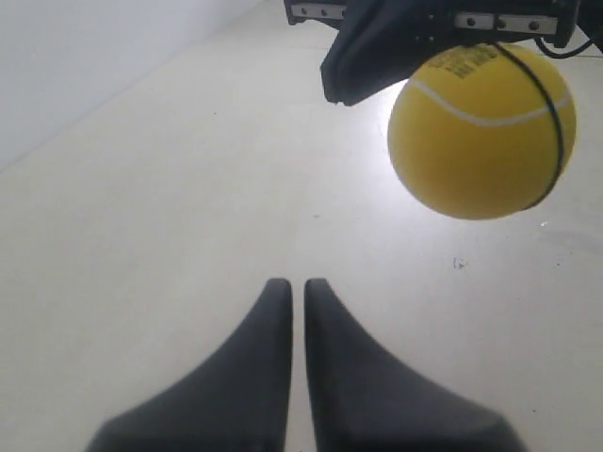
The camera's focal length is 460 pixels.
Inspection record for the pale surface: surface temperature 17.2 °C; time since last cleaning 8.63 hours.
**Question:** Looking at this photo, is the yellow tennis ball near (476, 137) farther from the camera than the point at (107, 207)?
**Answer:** Nope

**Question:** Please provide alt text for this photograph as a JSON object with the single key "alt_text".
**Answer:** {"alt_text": "A bright yellow sphere beside a black mechanical part, above a plain pale surface, with two dark fingertips at the lower edge."}

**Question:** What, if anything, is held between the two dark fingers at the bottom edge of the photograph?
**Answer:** Nothing visible

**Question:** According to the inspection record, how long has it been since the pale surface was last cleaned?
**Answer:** 8.63 hours

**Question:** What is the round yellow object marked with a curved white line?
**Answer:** A tennis ball

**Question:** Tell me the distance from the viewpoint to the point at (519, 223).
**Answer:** Maybe 38.2 centimeters.

